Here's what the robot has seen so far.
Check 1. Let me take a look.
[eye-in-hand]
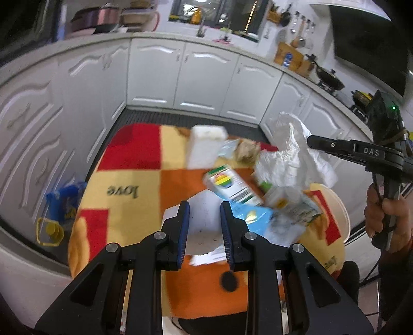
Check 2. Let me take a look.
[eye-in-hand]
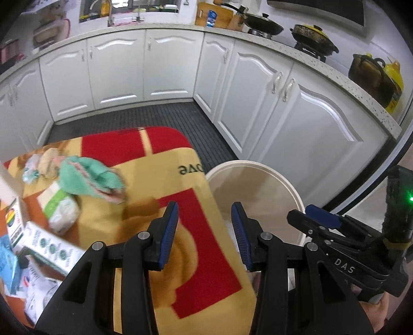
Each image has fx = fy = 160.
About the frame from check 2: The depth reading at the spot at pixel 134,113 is 119.9 centimeters.
